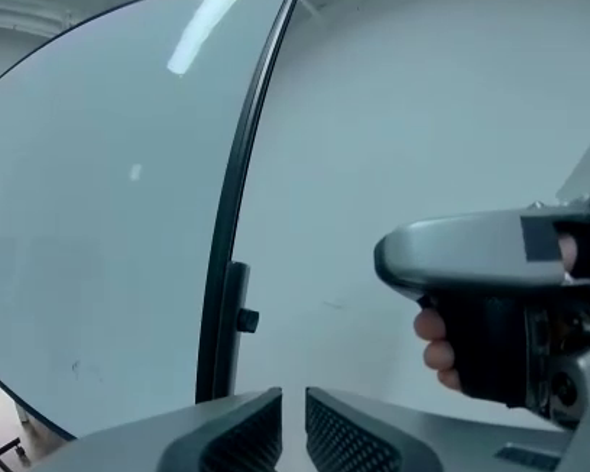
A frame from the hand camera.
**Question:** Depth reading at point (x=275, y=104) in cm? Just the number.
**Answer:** 149.0

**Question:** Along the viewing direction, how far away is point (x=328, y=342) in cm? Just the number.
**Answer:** 81.4

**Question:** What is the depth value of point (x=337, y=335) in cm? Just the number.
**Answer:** 79.8

